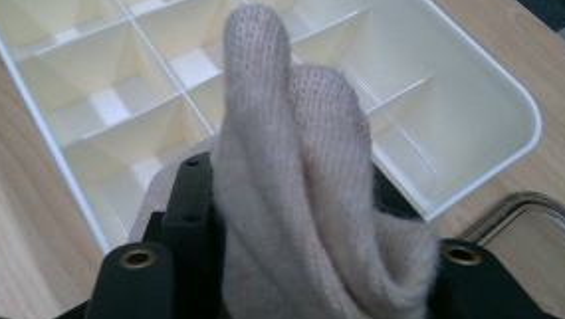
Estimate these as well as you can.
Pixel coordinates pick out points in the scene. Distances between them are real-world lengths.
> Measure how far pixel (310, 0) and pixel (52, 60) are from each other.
~174mm.
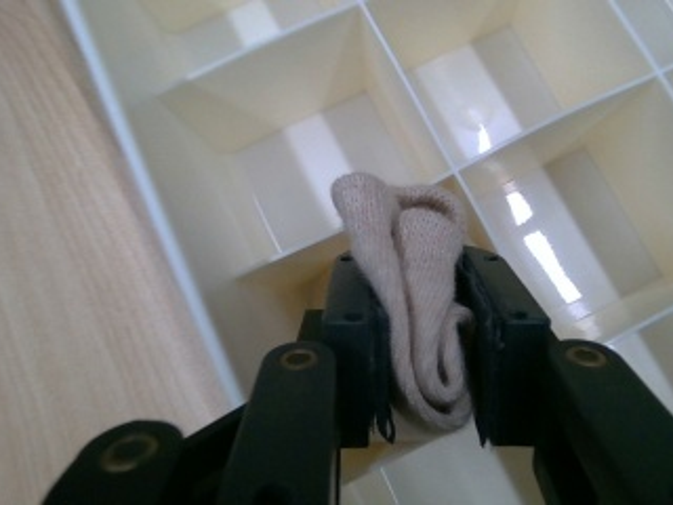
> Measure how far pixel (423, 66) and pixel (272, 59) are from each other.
~68mm.
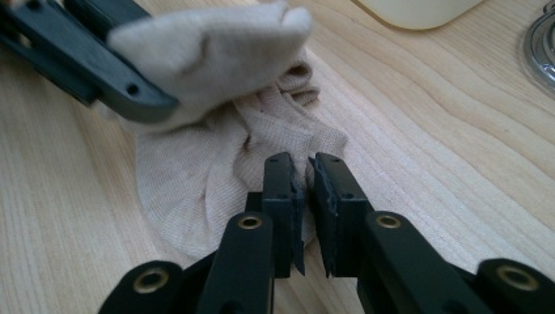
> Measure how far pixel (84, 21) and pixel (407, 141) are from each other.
~122mm.
